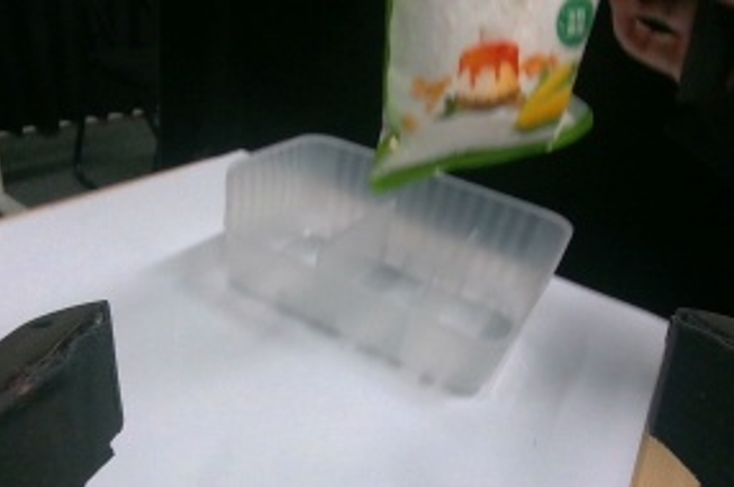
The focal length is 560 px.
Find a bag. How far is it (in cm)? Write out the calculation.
Position in the image: (483, 108)
Opposite edges: (386, 94), (571, 94)
Span in the image = 571 - 386 = 185 px
Real span ≈ 10.7 cm
Depth = focal length × real span / span in the image = 560 × 10.7 / 185 = 32.4 cm
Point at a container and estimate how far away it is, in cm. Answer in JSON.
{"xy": [411, 267], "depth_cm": 48.9}
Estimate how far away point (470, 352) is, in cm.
35.5
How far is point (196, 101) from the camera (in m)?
1.514
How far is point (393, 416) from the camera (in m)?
0.350
